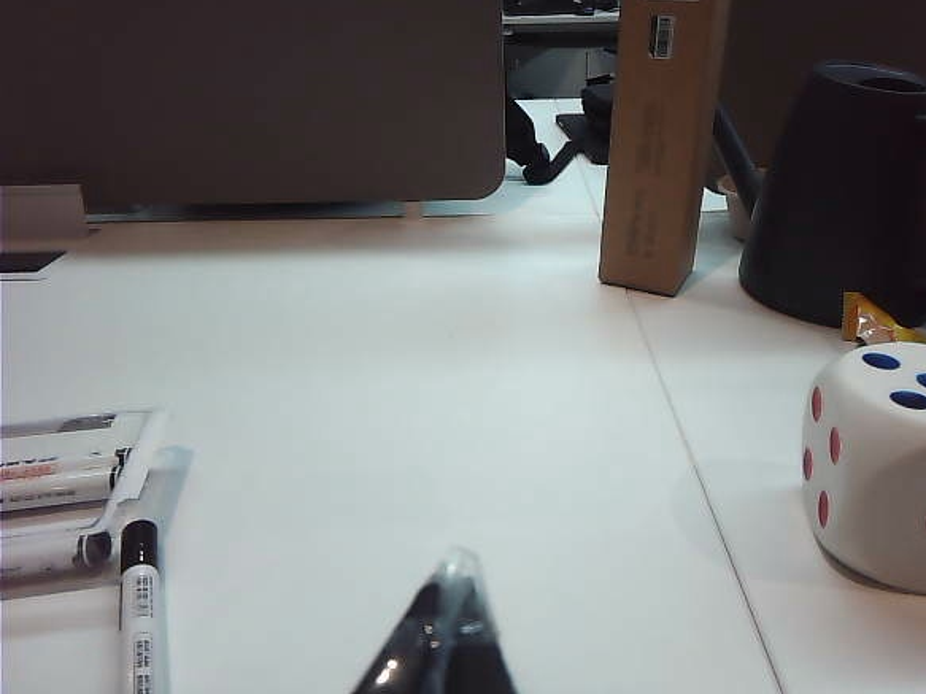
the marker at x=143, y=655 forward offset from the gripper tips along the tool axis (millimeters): 104
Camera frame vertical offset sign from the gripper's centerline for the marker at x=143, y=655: down
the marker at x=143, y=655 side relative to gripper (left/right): left
